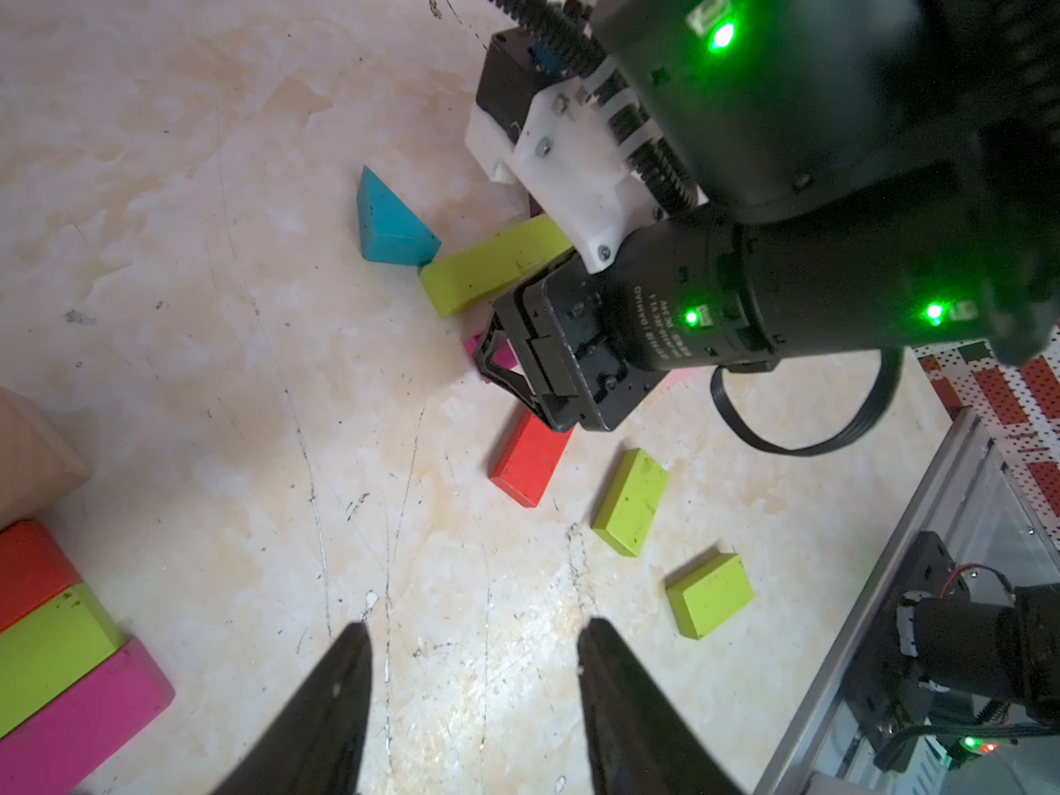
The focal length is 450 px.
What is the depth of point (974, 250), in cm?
9.1
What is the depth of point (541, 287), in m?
0.168
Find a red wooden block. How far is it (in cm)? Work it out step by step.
Pixel: (523, 470)
Edges: (505, 448), (554, 471)
Size in the image = sqrt((554 - 505)^2 + (471 - 448)^2) = 54 px
True size ≈ 3.4 cm
Depth = focal length * true size / size in the image = 450 * 3.4 / 54 = 28.3 cm
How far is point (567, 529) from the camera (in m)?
0.281
